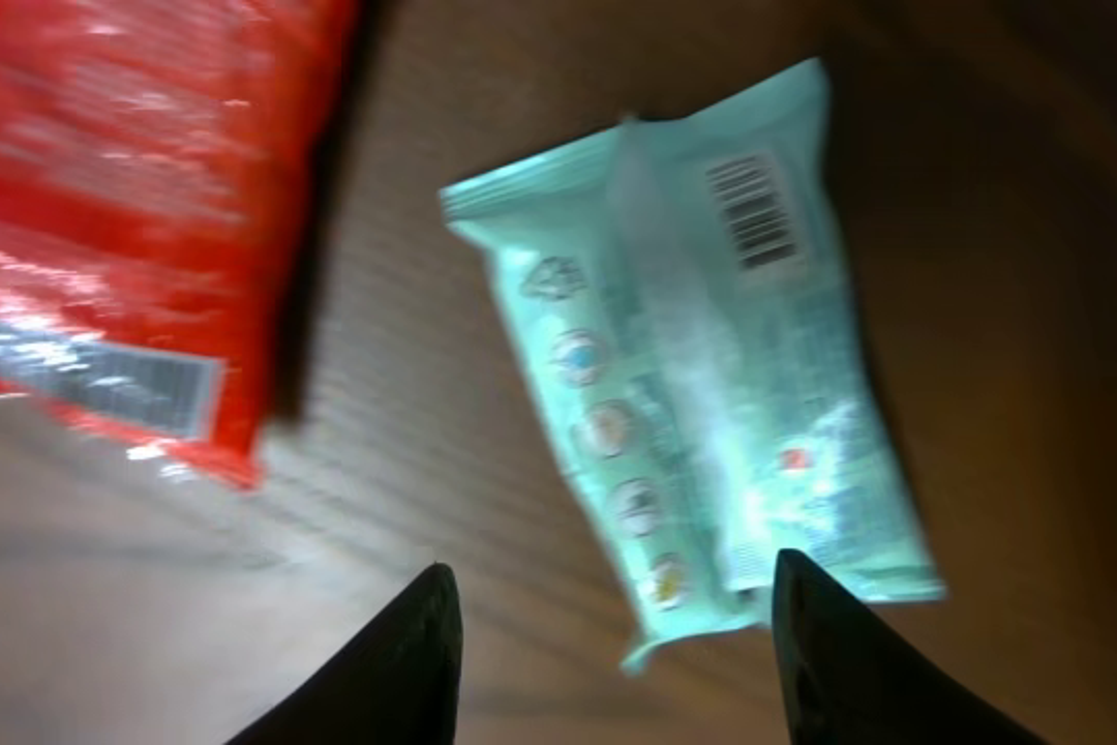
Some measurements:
Q: The barcode at (x=741, y=179): how wide? I need it in inches.
A: 0.5 in
Q: Report the longest visible dimension of the barcode at (x=741, y=179). I need it in inches.
A: 0.9 in
